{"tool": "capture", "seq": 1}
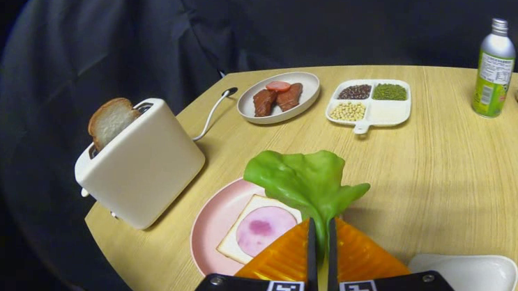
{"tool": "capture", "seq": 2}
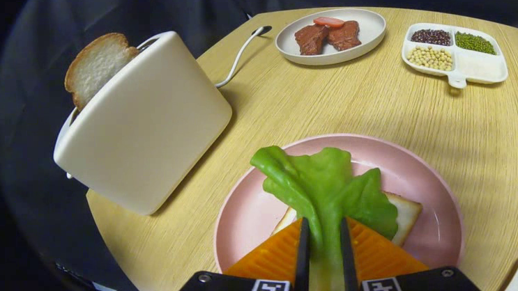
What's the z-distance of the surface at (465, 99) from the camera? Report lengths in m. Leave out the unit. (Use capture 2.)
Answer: 0.176
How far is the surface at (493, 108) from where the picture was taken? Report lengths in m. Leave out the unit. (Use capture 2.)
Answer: 0.150
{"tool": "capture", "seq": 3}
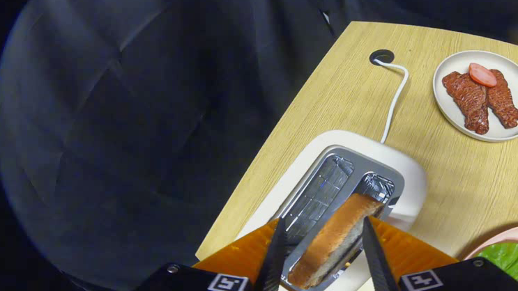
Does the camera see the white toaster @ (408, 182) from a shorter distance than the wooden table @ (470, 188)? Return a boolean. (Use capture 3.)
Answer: True
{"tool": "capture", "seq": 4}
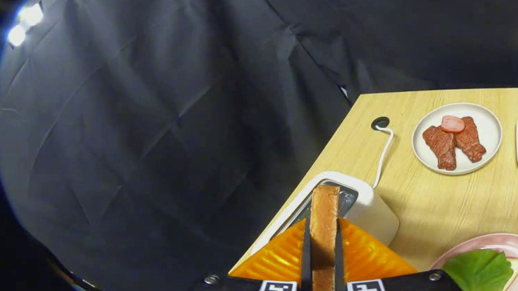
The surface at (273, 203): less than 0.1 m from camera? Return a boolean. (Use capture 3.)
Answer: False
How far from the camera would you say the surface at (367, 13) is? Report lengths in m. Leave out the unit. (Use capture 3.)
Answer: 0.622
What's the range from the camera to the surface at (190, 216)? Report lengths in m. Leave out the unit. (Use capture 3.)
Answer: 0.807
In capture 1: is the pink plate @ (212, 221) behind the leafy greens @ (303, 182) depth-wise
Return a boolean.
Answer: True
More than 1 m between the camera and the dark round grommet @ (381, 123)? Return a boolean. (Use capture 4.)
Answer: False
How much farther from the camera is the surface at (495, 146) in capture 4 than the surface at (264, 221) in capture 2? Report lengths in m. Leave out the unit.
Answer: 0.055
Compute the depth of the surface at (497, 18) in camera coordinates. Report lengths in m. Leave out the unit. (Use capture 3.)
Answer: 0.227
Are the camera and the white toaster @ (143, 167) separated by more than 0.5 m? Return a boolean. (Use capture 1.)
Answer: False
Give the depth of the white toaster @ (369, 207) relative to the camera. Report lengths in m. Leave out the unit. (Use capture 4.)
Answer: 0.251
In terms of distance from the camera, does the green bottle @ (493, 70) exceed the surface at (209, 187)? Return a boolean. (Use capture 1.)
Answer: False
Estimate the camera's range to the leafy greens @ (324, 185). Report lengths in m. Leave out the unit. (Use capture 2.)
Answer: 0.154
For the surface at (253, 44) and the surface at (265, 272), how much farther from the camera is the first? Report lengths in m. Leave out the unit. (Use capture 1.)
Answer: 0.791
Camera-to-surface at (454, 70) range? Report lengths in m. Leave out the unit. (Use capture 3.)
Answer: 0.274
